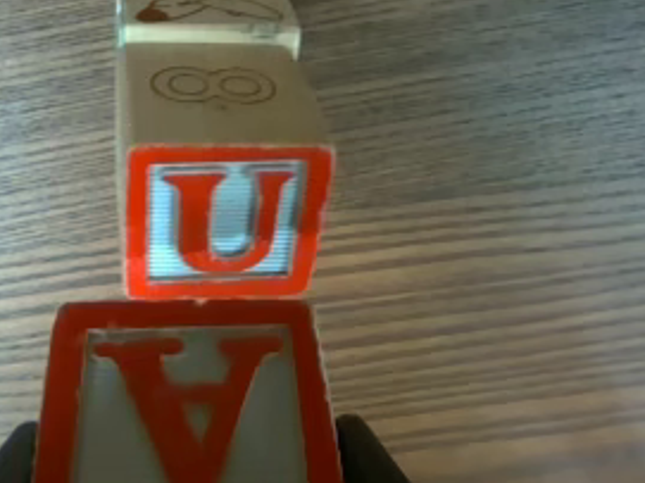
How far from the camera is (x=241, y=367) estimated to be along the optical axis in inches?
3.32

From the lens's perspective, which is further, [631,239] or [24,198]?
[631,239]

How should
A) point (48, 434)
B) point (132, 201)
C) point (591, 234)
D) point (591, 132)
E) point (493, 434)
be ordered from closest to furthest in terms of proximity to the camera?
point (48, 434)
point (132, 201)
point (591, 132)
point (591, 234)
point (493, 434)

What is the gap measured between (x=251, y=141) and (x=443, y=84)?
3.40 inches

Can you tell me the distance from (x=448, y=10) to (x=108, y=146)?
0.081m

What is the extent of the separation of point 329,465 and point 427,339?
165 mm

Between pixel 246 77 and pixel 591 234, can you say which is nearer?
pixel 246 77

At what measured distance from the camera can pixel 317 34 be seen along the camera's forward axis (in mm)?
165

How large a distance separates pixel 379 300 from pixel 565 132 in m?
0.067

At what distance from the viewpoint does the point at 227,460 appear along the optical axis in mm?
79

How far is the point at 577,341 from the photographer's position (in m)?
0.261

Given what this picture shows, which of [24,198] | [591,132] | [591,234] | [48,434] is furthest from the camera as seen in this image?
[591,234]

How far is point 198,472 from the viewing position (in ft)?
0.257

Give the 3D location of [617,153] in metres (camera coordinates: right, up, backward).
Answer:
(0.074, 0.023, -0.209)

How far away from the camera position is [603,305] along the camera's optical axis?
9.87 inches

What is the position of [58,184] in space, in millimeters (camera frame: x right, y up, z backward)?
(-62, 13, -174)

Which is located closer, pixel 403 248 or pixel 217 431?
pixel 217 431

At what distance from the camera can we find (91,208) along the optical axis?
0.181 metres

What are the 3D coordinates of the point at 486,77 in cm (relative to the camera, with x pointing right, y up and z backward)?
(3.7, 3.8, -18.3)

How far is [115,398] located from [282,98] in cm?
5.5

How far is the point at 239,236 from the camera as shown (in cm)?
11.6

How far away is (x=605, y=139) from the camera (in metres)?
0.204

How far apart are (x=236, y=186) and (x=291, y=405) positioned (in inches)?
1.48
